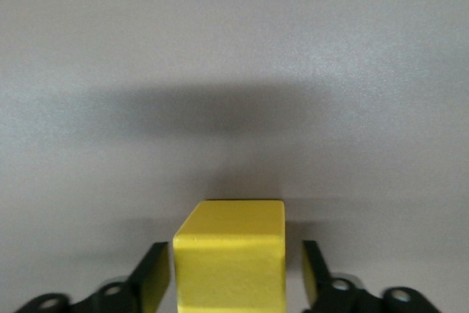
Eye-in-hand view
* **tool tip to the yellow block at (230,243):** 1.5 inches
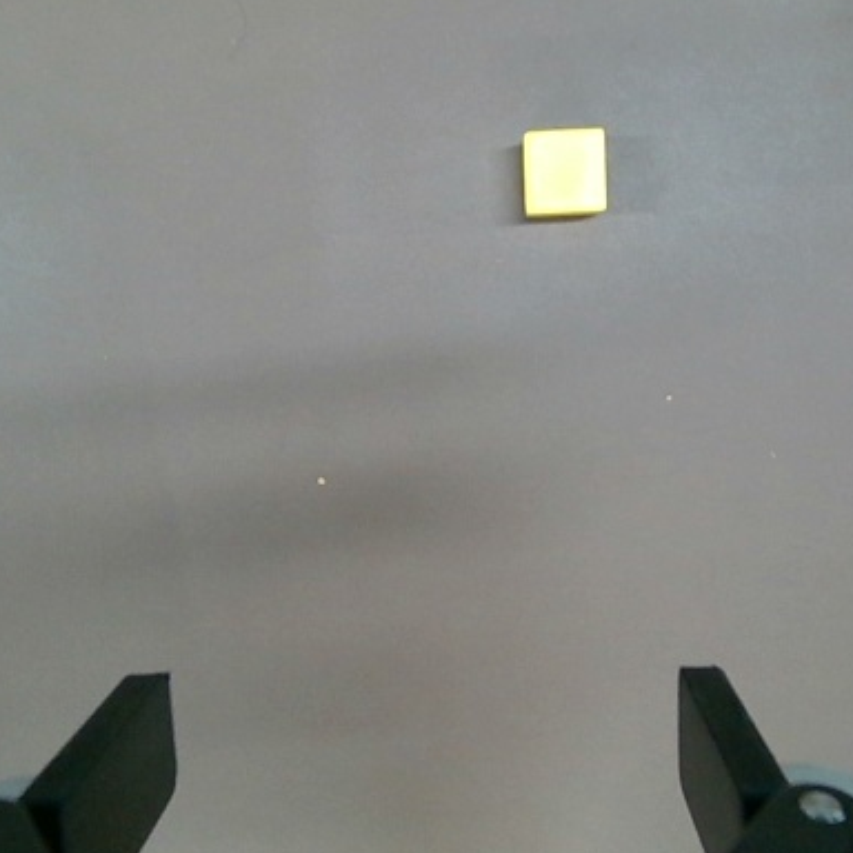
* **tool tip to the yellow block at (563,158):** 16.4 inches
